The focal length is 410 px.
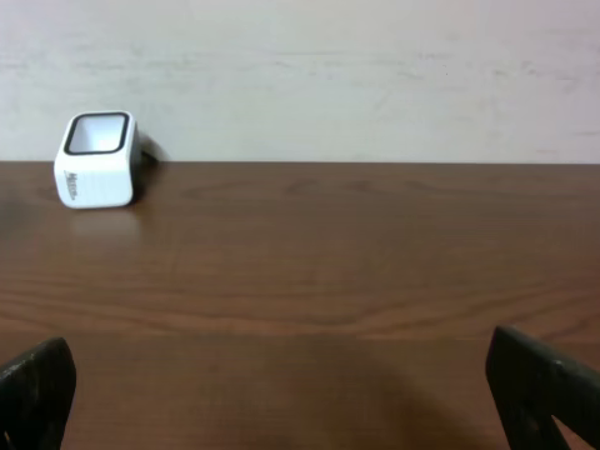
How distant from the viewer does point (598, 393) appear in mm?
68

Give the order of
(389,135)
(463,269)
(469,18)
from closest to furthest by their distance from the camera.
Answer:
1. (463,269)
2. (469,18)
3. (389,135)

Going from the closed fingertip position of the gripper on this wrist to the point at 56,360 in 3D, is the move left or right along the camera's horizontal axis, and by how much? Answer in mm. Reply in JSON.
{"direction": "left", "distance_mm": 46}

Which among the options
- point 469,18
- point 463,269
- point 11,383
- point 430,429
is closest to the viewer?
point 11,383

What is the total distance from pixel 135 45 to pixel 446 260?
462 millimetres

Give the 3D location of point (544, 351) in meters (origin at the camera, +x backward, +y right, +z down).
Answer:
(-0.082, 0.048, 0.025)

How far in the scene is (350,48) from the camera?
0.526 meters

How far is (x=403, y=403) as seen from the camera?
0.272 m

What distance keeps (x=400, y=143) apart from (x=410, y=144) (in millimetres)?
15

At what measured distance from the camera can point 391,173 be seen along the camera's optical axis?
1.907 feet

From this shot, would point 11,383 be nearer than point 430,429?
Yes

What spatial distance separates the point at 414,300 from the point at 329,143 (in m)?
0.303

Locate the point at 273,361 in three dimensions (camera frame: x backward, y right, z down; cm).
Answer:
(-29.6, -2.0, 10.0)

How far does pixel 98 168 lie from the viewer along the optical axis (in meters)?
0.447

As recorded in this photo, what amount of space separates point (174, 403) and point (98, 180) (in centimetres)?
29.5

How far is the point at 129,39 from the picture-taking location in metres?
0.511

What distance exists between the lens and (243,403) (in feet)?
0.874

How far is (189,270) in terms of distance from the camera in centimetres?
38.3

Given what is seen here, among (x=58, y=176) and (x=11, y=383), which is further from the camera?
(x=58, y=176)

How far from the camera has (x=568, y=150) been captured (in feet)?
1.993

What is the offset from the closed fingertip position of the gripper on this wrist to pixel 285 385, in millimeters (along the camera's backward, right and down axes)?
(-184, -4, 76)

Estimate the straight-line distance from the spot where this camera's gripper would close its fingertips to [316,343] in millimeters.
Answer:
226

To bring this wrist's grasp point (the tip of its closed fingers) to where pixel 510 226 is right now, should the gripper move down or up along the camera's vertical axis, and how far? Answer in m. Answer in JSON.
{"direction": "up", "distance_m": 0.032}

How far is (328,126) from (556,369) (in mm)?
530

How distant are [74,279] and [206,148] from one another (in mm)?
289

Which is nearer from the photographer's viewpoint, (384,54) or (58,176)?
(58,176)

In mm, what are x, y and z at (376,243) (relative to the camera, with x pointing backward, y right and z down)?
(-432, 80, 19)
